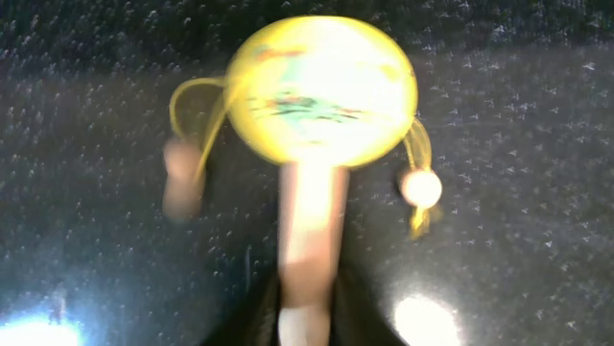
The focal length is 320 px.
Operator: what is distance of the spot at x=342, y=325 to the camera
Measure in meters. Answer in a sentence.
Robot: Seen from the camera, the spot at x=342, y=325 lies at a depth of 0.068 m.
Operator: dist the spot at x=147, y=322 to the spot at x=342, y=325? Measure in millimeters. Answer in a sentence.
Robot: Going straight from the spot at x=147, y=322 to the spot at x=342, y=325 covers 66 mm.
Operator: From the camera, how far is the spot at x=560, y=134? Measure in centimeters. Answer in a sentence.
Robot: The spot at x=560, y=134 sits 10.5 cm from the camera.
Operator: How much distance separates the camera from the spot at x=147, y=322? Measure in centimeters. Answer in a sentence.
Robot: Measured from the camera, the spot at x=147, y=322 is 9.7 cm away.
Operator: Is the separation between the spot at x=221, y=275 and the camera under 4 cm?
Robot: no
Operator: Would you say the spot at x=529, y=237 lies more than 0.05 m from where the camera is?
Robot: yes
